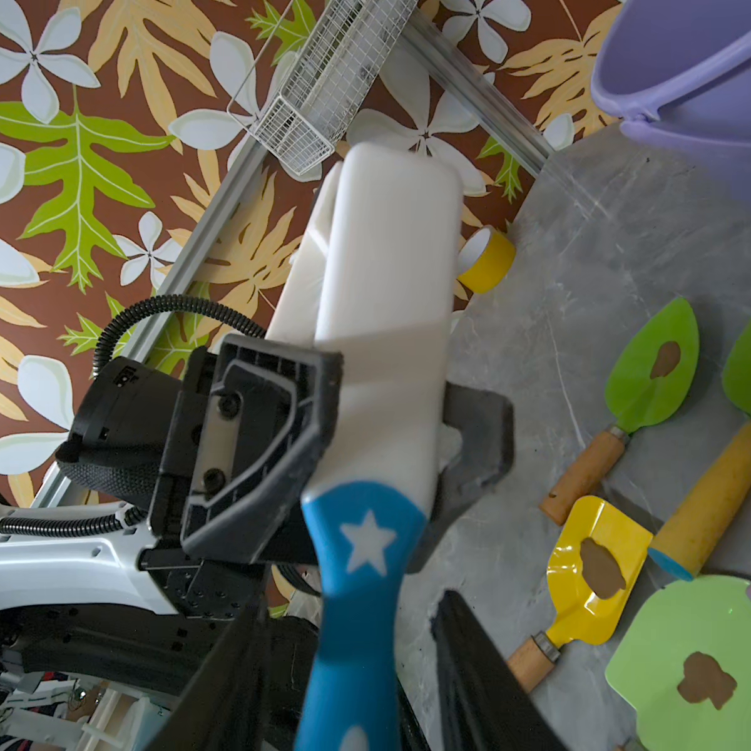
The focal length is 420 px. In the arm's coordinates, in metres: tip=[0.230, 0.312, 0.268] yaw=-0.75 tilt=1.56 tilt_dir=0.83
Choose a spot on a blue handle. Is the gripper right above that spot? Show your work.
Blue handle: at (365, 522)
Going straight down, the gripper lands at: (349, 614)
Gap right in the image: about 0.015 m
Gap up in the image: about 0.009 m
Image right, in the arm's axes = (cos(yaw), sin(yaw)) = (cos(-0.75), sin(-0.75)) = (0.732, -0.682)
Image up, in the arm's axes = (-sin(yaw), cos(yaw)) = (0.682, 0.732)
Move = gap right * image right + gap up * image up = 0.015 * (0.732, -0.682) + 0.009 * (0.682, 0.732) = (0.017, -0.004) m
New position = tip + move = (0.230, 0.312) + (0.017, -0.004) = (0.247, 0.308) m
Distance to move = sqrt(0.017^2 + (-0.004)^2) = 0.017 m
Lined up (within 0.02 m)? 0.017 < 0.02, so yes
